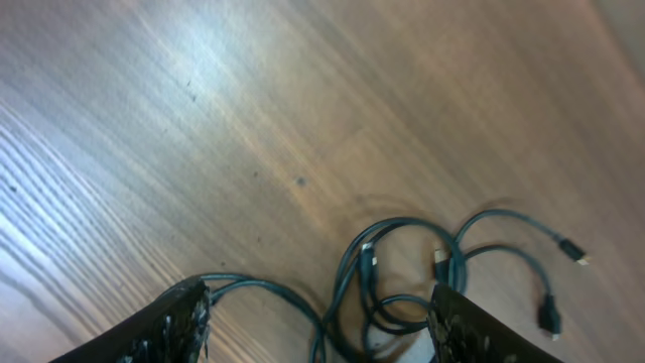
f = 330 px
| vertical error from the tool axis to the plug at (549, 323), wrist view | Down: 24.2 centimetres. |
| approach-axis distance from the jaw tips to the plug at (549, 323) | 19.7 centimetres. |
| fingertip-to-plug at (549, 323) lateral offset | Right: 26.5 centimetres. |
